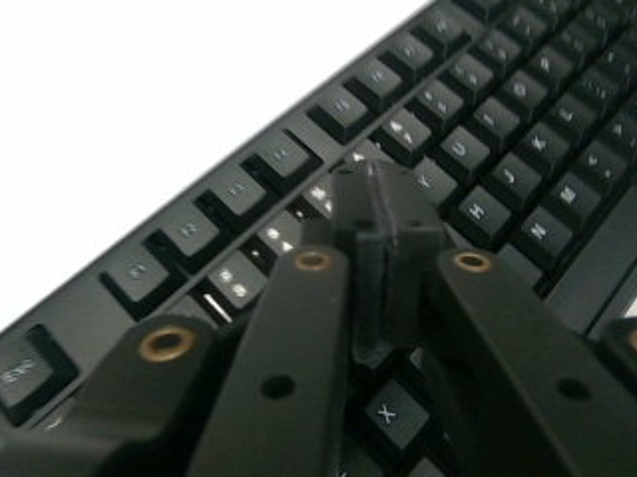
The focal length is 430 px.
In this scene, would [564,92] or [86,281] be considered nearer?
[86,281]

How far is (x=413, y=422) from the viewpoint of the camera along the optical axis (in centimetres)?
11.4

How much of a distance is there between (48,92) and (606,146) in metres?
0.212

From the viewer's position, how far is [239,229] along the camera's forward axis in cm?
13.4

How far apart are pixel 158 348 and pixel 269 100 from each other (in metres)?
0.135

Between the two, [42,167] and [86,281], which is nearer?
[86,281]

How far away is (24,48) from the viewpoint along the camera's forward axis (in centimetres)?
18.2

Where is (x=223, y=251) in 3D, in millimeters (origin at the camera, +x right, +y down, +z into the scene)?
(-28, 4, 131)

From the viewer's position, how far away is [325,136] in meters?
0.149

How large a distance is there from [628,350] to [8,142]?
0.197m

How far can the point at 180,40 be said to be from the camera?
0.615ft

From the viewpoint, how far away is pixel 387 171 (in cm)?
10.3

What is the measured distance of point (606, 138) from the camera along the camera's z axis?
0.150 metres

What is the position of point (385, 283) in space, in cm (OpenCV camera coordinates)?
(1.3, 0.9, 8.6)

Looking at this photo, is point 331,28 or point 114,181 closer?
point 114,181

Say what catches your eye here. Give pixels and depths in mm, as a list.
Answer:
- keyboard (514, 128): 149 mm

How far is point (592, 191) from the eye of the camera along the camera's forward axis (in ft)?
0.465

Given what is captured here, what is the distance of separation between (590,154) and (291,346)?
0.141 m
